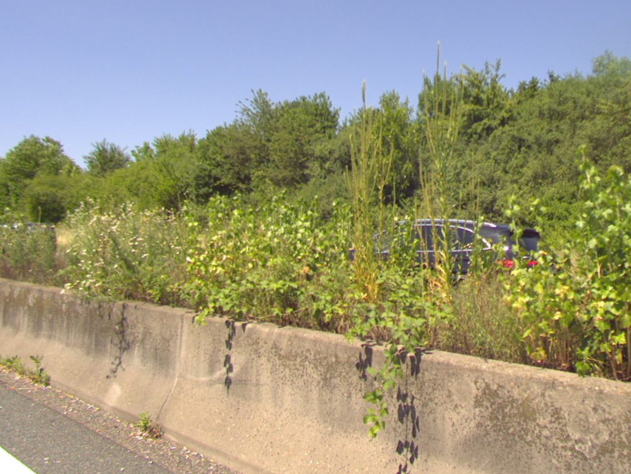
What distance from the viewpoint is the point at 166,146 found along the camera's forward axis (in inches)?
2600

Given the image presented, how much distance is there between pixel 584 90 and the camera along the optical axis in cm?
2944

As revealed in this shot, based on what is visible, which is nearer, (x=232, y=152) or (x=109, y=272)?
(x=109, y=272)

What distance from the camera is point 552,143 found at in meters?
28.1

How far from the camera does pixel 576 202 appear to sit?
2435 cm

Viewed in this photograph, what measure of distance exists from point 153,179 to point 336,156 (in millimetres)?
24420

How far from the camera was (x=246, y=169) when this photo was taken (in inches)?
1836

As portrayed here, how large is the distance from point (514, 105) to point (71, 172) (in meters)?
63.6

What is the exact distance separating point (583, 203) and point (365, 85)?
2284cm

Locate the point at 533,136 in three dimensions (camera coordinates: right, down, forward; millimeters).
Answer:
(11262, -5005, 28270)

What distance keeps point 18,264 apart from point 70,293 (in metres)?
2.47

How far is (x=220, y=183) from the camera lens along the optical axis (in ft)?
149

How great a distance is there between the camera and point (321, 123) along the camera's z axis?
143 feet

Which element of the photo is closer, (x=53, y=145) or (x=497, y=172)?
(x=497, y=172)

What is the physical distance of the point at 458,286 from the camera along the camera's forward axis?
14.5 ft

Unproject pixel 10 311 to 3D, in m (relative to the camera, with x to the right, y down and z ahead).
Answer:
(-3.33, 0.78, 6.82)

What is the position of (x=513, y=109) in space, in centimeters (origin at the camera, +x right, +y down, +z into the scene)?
(1199, -747, 3310)

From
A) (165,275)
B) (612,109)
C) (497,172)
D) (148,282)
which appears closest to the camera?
(148,282)

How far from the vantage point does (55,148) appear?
276 ft

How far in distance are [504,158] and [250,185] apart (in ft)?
76.6

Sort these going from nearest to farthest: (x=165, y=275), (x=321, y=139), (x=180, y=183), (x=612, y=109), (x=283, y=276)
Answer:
1. (x=283, y=276)
2. (x=165, y=275)
3. (x=612, y=109)
4. (x=321, y=139)
5. (x=180, y=183)

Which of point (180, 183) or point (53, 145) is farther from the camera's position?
point (53, 145)

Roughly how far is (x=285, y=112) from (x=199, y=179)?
9308 mm
